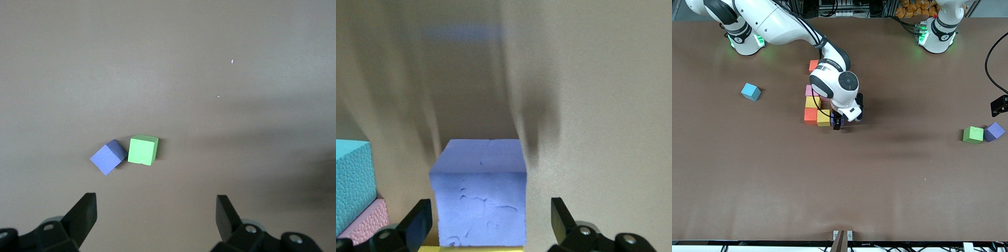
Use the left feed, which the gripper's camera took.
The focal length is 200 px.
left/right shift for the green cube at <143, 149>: 5.5 cm to the left.
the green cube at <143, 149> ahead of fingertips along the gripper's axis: 33.4 cm.
